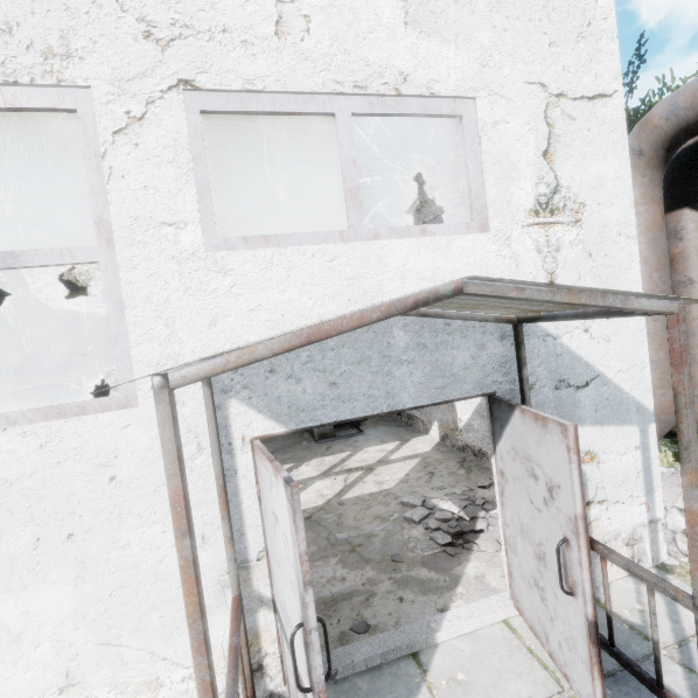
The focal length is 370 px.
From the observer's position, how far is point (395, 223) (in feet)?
32.5

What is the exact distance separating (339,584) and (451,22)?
6119 mm

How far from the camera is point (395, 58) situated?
3.41 m

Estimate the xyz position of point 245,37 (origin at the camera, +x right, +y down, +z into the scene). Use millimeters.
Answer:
(-870, -2613, 3075)

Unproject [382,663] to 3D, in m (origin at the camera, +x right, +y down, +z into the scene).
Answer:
(0.30, 2.91, 3.52)

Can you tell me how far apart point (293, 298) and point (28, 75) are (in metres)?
2.52

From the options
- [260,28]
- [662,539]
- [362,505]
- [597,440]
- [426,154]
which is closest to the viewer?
[260,28]

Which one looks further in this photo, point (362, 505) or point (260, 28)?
point (362, 505)

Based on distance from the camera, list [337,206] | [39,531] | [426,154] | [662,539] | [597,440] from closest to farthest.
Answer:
1. [39,531]
2. [597,440]
3. [662,539]
4. [426,154]
5. [337,206]

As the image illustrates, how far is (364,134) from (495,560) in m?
7.73

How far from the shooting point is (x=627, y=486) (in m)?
4.21

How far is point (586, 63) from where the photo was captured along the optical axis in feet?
13.0

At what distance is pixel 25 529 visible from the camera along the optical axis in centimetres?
278

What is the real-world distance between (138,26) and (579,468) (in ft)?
15.3

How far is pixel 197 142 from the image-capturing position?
3.04m

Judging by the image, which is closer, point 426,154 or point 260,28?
point 260,28

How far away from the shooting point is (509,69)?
12.2 ft

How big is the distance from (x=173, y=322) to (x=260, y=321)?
0.69m

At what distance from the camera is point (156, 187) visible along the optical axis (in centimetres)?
294

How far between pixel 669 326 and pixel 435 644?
3.45m

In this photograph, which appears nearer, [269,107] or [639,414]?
[269,107]

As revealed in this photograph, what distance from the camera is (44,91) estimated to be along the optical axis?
2.76 metres

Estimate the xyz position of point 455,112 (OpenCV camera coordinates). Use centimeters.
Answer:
(104, -231, 362)
